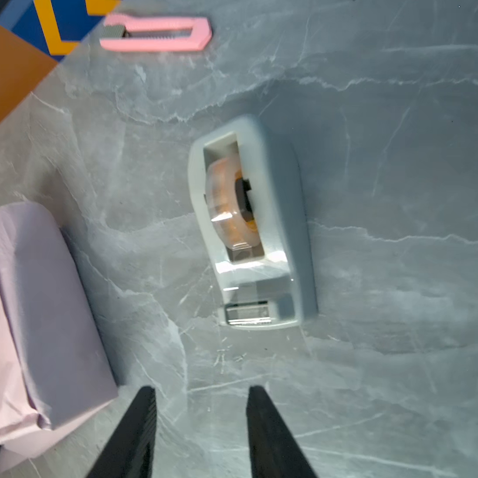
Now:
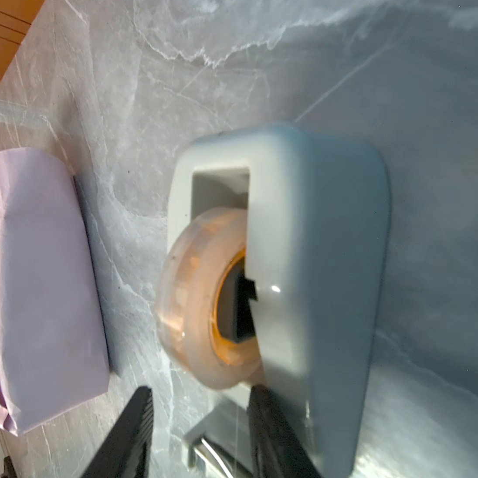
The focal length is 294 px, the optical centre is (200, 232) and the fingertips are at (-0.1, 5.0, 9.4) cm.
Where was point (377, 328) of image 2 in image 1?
[308, 221]
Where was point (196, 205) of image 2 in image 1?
[207, 163]
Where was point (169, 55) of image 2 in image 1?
[150, 121]
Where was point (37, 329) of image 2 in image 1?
[53, 337]
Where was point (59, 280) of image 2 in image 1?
[64, 300]
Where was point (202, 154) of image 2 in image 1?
[207, 138]
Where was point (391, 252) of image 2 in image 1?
[303, 179]
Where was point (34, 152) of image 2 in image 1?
[32, 204]
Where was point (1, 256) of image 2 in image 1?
[14, 283]
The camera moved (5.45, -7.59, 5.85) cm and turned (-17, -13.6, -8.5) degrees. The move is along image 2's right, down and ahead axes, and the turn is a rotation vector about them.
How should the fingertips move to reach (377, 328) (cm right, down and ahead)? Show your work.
Match in image 1: (308, 221)
Lens distortion: small
Without the rotation = (308, 221) rotated by (17, 13.6, 8.5) degrees = (413, 148)
Disparity in y = 148 - 328 = -180 px
Pixels from centre = 148 - 232 = -84 px
Depth = (focal length × move down - pixels from centre × move ahead) / disparity = (294 × (-7.59) - (-84) × 5.85) / (-180) = (-2231.46 - (-491.4)) / (-180) = -1740.06 / (-180) = 9.7 cm
Right of the camera ≈ 5.8 cm
Down from the camera ≈ 3.0 cm
Offset = (right, down, depth) - fingertips = (5.8, 3.0, 9.7) - (-0.1, 5.0, 9.4) = (5.9, -2.0, 0.3) cm
Between the fingers? no
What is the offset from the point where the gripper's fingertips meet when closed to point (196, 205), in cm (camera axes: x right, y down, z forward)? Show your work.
Match in image 1: (207, 163)
Lens distortion: small
Without the rotation = (207, 163) rotated by (17, 13.6, 8.5) degrees = (304, 63)
Disparity in y = 63 - 205 = -142 px
Pixels from centre = 63 - 232 = -169 px
Depth = (focal length × move down - pixels from centre × move ahead) / disparity = (294 × (-7.59) - (-169) × 5.85) / (-142) = (-2231.46 - (-988.65)) / (-142) = -1242.81 / (-142) = 8.8 cm
Right of the camera = (x - centre x) × depth / focal length = (196 - 200) × 8.8 / 294 = -0.1 cm
Down from the camera = (y - centre y) × depth / focal length = (205 - 232) × 8.8 / 294 = -0.8 cm
Offset = (right, down, depth) - fingertips = (-0.1, -0.8, 8.8) - (-0.1, 5.0, 9.4) = (0.0, -5.8, -0.6) cm
Between the fingers? no
